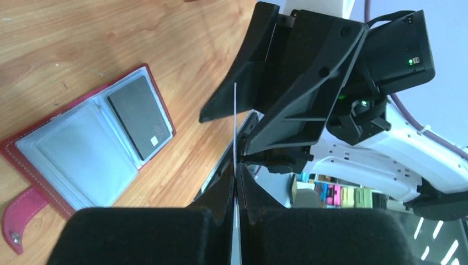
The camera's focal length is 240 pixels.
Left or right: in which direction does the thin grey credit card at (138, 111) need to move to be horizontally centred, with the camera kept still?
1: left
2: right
2
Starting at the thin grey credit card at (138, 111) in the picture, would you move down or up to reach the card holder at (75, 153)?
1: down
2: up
1
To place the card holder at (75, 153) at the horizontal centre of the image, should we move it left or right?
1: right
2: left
1
